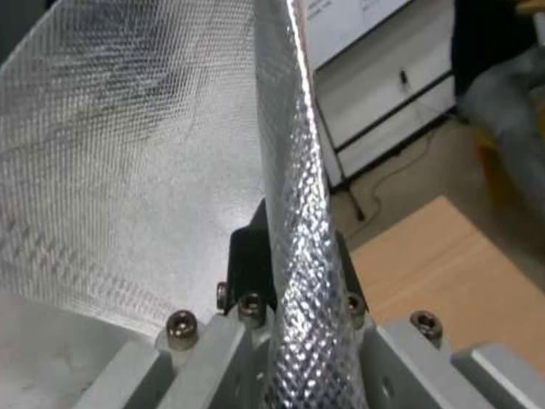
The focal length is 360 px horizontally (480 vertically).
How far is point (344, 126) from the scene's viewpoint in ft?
9.066

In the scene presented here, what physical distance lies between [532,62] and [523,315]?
1.278 m

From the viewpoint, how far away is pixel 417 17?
2.567m

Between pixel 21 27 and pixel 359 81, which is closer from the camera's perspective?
pixel 21 27

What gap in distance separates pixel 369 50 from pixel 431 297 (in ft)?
7.638

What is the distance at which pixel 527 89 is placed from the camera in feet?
4.540

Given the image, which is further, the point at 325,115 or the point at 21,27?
the point at 325,115

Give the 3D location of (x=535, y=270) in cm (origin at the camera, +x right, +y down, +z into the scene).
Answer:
(103.9, 19.7, 145.6)

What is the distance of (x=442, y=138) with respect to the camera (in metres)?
2.646

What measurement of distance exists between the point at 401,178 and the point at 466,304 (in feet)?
7.014

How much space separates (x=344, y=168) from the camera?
2.837 m

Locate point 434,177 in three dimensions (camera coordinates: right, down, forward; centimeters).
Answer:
(103.6, -12.8, 232.3)

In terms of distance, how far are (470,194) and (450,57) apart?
0.667 meters

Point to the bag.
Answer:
(117, 125)

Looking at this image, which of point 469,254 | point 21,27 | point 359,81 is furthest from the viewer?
point 359,81

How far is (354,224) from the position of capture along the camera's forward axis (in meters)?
2.410

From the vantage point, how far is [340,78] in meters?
2.666

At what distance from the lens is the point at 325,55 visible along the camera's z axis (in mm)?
2342
